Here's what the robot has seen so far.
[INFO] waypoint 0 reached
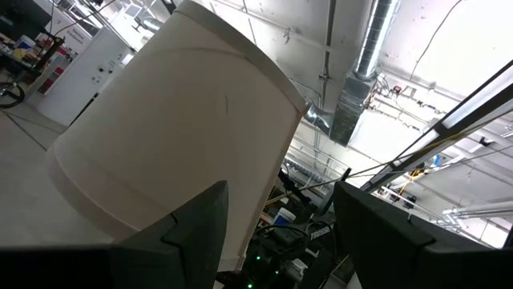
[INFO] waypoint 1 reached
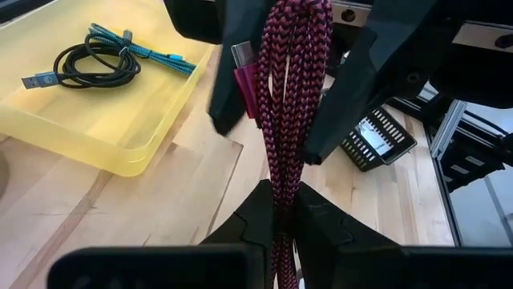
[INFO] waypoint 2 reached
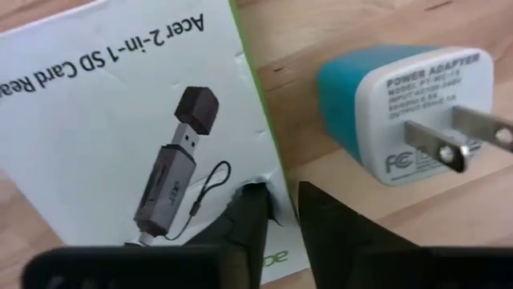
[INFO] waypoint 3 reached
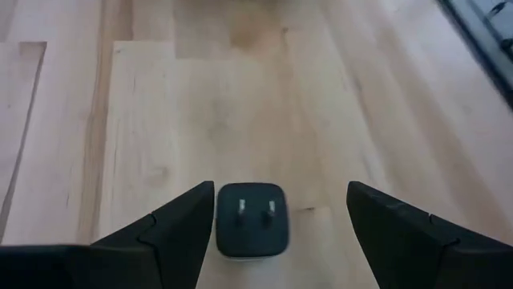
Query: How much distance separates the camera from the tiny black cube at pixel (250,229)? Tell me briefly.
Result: About 0.11 metres from the camera.
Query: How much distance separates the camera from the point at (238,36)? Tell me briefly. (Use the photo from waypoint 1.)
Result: Approximately 0.10 metres.
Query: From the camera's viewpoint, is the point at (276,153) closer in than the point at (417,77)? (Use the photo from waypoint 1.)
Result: yes
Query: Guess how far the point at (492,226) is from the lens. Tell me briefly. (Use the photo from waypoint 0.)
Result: About 3.63 metres from the camera.
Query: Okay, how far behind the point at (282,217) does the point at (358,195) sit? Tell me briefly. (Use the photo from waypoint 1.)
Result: Roughly 0.30 metres farther from the camera.
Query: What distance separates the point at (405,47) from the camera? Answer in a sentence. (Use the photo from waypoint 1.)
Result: It's about 0.09 metres away.
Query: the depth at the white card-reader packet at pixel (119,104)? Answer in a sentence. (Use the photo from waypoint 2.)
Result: That's 0.09 metres.
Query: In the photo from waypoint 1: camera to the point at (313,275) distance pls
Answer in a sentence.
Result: I'd estimate 0.08 metres.
